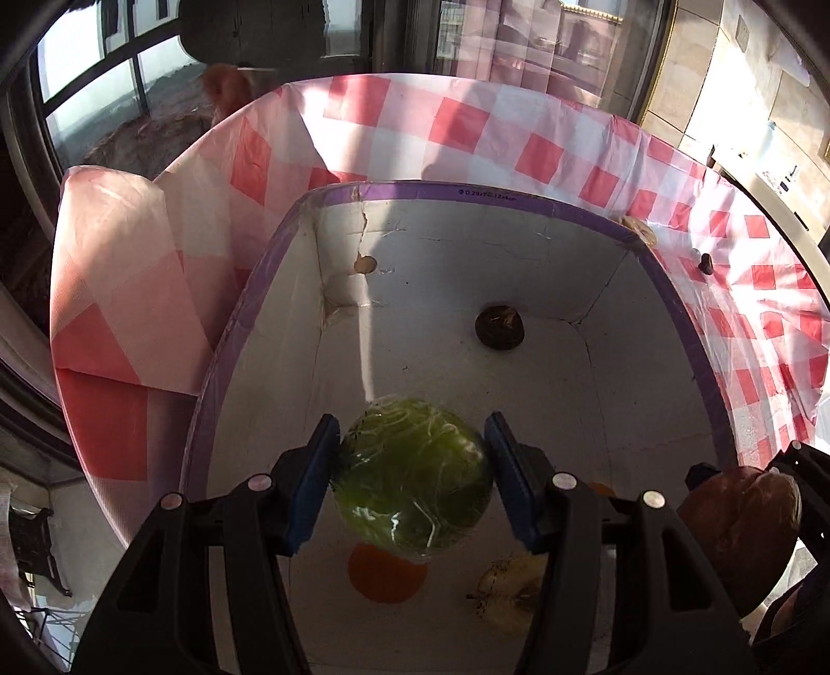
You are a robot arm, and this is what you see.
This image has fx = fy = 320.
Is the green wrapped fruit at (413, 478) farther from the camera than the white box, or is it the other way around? the white box
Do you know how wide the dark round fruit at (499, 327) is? around 41 mm
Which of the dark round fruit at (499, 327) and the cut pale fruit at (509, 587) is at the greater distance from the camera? the dark round fruit
